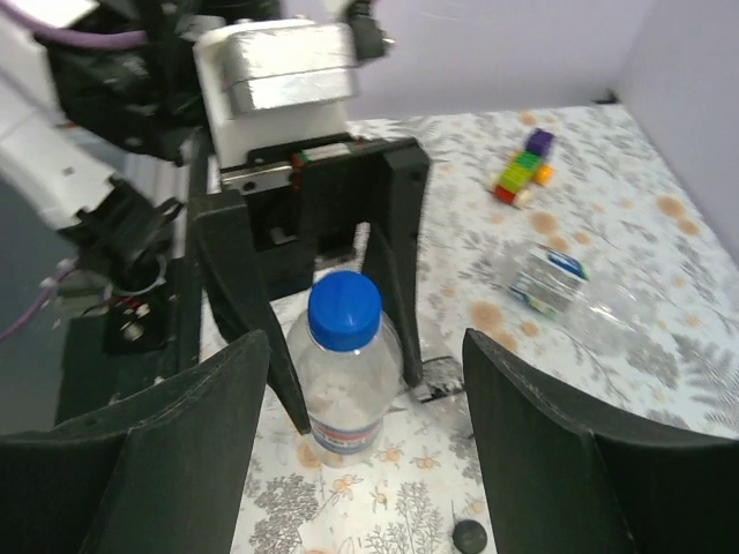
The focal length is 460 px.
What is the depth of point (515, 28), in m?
0.70
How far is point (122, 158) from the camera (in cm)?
67.1
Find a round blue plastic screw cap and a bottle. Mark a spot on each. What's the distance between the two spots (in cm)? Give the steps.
Round blue plastic screw cap: pixel (344, 302), depth ≈ 18.0 cm
Bottle: pixel (342, 341), depth ≈ 17.8 cm
Gap in the image plane ≈ 1.5 cm
Depth gap = 18.0 − 17.8 = 0.2 cm
Distance = √(gap in the image plane² + depth gap²) = √(1.5² + 0.2²) = 1.5 cm
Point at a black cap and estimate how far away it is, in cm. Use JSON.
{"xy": [470, 536], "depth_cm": 41.6}
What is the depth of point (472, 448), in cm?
46.7
